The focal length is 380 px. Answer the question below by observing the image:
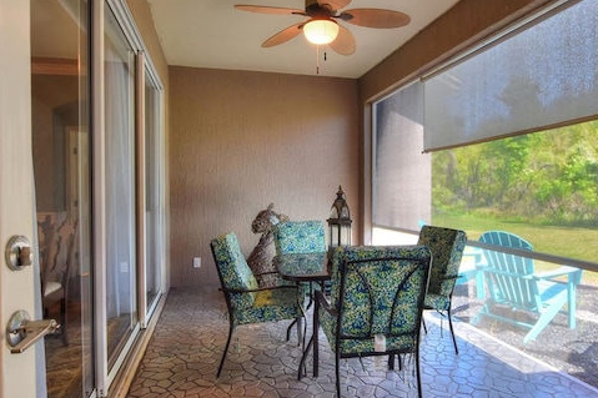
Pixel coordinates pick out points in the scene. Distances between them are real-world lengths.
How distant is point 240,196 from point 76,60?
3231mm

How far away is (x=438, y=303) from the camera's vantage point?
2685 mm

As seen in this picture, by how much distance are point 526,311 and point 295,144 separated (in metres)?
3.35

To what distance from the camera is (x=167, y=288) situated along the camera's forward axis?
15.3 ft

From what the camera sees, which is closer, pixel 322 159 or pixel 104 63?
pixel 104 63

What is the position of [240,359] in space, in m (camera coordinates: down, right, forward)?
(1.17, -0.42, 2.76)

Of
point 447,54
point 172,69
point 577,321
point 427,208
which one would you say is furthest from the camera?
point 172,69

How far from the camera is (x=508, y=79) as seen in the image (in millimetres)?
2795

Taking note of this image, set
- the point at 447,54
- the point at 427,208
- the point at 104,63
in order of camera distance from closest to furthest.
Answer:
the point at 104,63
the point at 447,54
the point at 427,208

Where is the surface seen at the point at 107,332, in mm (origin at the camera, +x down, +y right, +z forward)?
(766, -1086, 2248)

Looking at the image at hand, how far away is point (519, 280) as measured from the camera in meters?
2.95

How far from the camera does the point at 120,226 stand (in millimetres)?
2528

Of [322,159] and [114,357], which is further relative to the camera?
[322,159]

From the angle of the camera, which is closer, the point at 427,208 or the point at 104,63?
the point at 104,63

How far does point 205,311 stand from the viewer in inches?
155

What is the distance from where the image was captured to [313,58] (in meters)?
4.52

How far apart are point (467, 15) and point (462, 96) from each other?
0.66 metres

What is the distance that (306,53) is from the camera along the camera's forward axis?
4.35 metres

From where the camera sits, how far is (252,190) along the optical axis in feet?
16.6

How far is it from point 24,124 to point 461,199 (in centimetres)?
345

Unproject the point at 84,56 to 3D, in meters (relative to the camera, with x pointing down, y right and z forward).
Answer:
(-0.69, -1.04, 1.93)

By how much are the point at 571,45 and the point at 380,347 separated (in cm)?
222

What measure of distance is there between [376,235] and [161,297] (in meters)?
2.76
